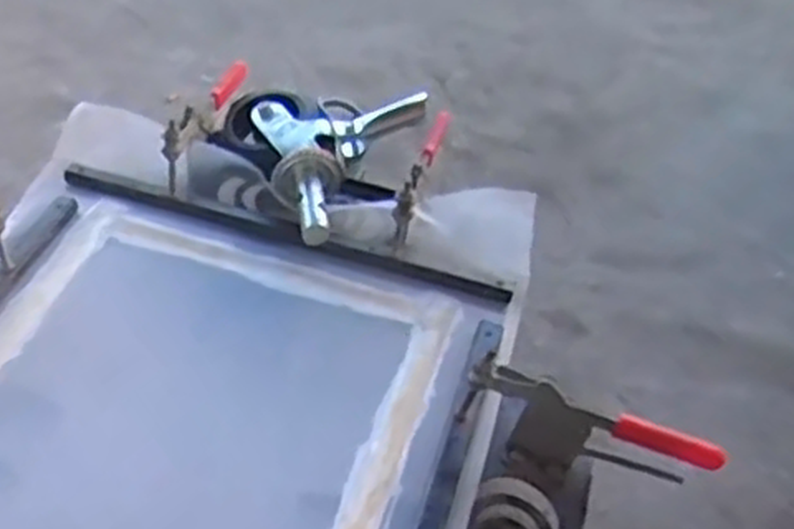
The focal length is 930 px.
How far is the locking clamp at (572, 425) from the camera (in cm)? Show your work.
Opposite edges: (471, 367), (719, 469)
Actual size ≈ 27.7 cm
Size in the image = √((719 − 471)² + (469 − 367)²) = 268 px
Depth = focal length × actual size ÷ size in the image = 930 × 27.7 ÷ 268 = 96.1 cm
